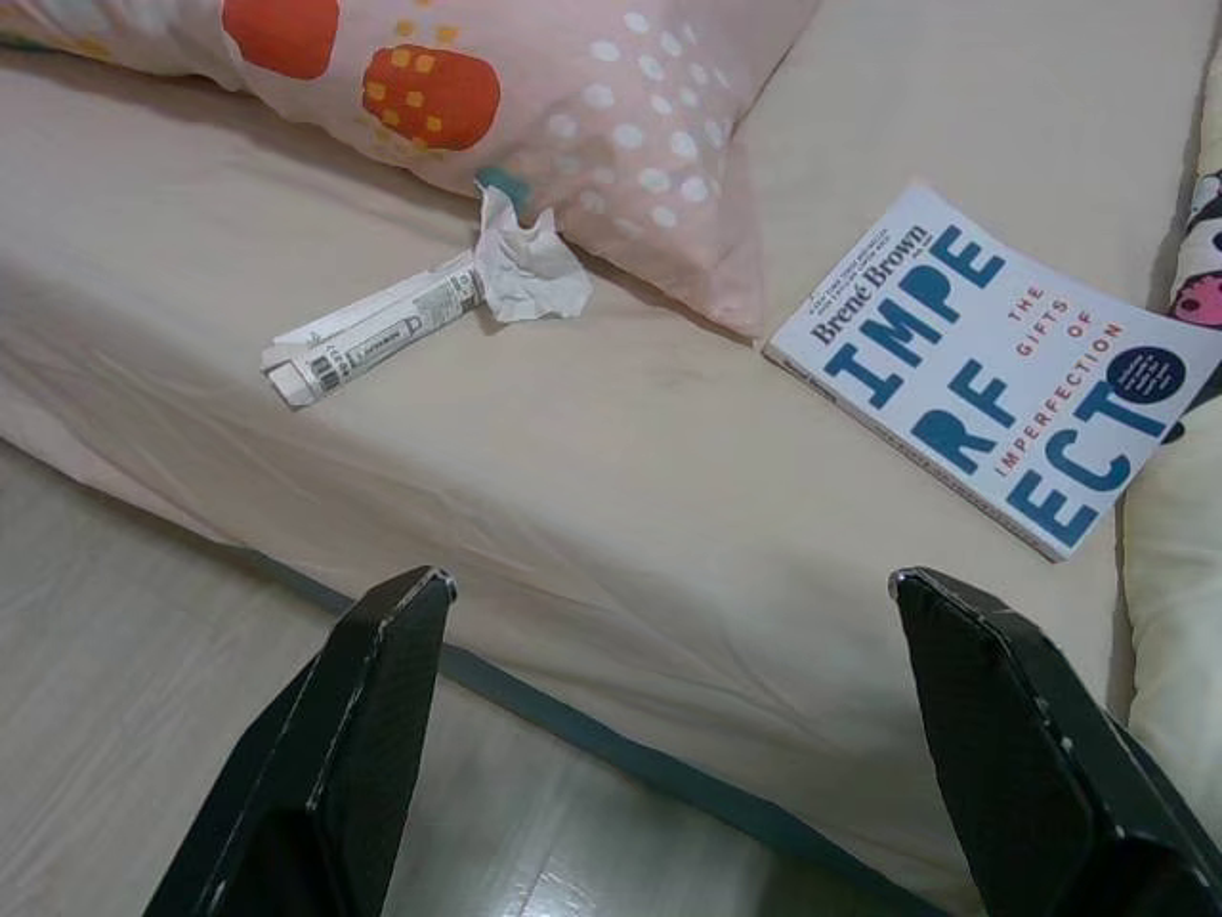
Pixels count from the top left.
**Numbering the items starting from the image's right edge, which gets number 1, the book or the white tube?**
the book

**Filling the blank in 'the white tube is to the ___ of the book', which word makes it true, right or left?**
left

